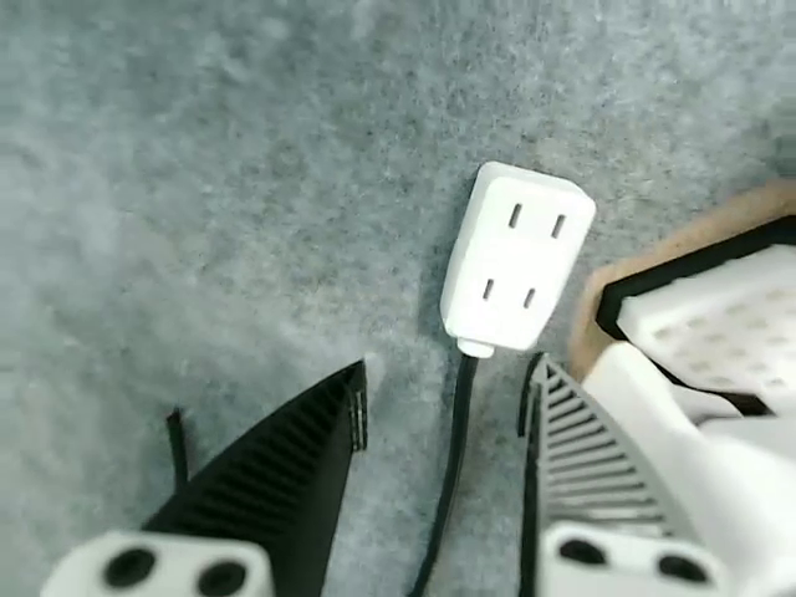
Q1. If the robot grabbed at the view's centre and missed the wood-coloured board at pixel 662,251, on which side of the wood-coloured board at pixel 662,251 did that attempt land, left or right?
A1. left

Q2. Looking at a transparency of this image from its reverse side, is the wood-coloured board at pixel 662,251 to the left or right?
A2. left

